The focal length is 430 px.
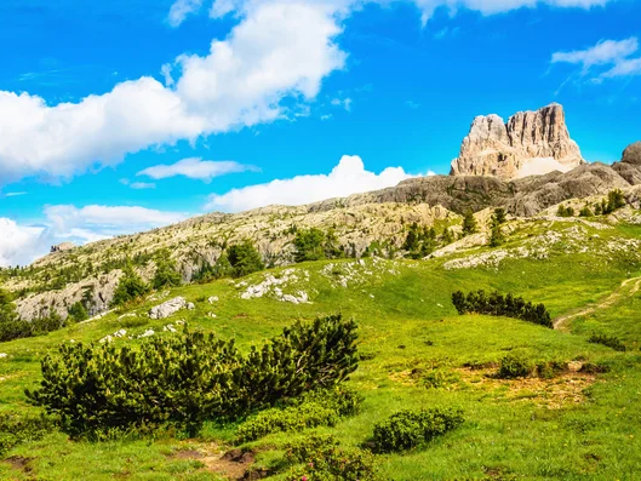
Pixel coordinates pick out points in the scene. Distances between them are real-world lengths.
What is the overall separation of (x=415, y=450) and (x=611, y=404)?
1049cm

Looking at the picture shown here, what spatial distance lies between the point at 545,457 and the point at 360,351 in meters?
30.0

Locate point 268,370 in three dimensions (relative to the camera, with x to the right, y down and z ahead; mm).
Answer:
(-2920, 7324, 23980)

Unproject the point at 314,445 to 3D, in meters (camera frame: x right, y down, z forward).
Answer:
(-0.24, 8.35, 17.29)

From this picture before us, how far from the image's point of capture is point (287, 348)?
82.7 ft

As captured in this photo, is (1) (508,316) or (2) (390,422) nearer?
(2) (390,422)

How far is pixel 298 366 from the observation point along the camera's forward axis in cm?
2649

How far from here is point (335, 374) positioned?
27.7 m

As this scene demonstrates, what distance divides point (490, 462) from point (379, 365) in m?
23.3

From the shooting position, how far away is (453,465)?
15022mm

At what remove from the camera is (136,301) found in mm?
68767

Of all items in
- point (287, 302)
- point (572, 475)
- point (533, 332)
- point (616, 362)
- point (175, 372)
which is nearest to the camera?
point (572, 475)

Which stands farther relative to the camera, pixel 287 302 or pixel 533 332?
pixel 287 302

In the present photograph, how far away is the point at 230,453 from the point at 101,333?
37515 mm

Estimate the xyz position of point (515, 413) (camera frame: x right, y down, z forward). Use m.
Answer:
(9.65, 8.60, 20.81)

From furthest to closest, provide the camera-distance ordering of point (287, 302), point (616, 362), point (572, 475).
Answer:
point (287, 302), point (616, 362), point (572, 475)

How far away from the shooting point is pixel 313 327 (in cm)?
2745

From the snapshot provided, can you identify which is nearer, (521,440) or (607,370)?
(521,440)

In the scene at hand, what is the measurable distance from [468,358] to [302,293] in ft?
125

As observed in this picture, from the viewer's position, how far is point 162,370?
22.8 m

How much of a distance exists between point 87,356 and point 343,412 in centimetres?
1459

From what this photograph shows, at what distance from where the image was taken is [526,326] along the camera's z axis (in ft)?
147

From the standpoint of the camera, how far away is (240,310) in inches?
2430
